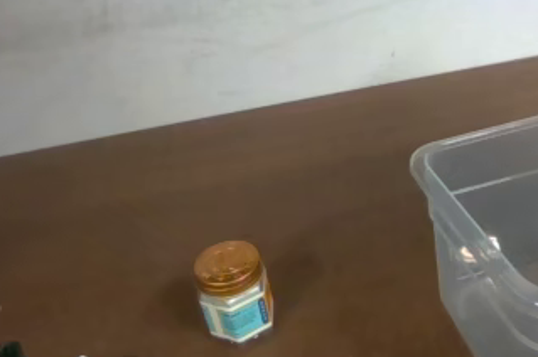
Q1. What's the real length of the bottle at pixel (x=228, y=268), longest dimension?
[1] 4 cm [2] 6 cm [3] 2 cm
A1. [2] 6 cm

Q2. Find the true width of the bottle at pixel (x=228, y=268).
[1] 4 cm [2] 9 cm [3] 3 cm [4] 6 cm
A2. [1] 4 cm

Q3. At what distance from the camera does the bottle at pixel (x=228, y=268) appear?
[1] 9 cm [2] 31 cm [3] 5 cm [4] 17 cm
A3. [2] 31 cm

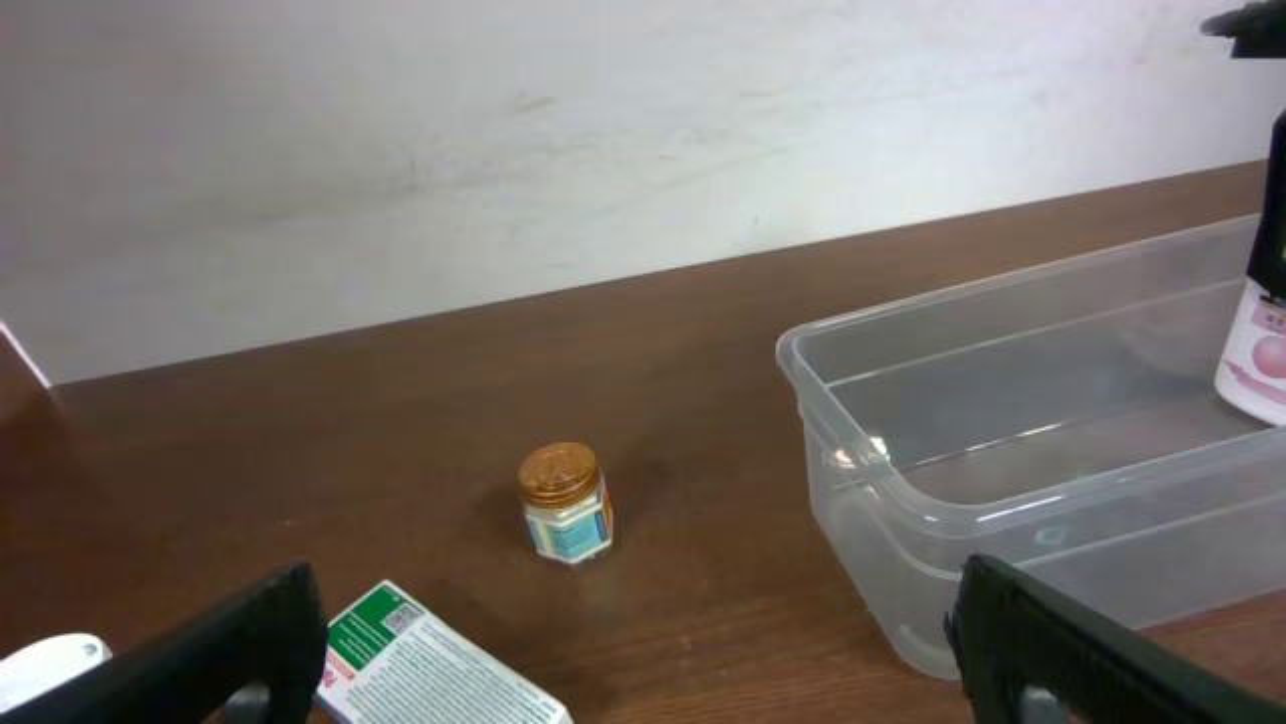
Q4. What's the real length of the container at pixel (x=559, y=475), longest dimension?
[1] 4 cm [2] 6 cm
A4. [2] 6 cm

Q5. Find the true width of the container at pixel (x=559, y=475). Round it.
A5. 4 cm.

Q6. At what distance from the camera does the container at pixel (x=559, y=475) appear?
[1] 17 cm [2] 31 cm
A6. [2] 31 cm

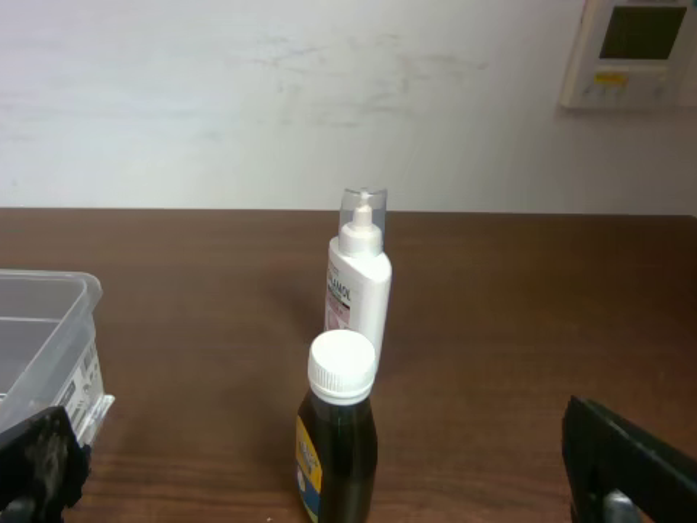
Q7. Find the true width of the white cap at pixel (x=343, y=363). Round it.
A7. 3 cm.

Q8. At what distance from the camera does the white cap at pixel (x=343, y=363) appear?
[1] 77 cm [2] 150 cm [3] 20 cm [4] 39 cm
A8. [3] 20 cm

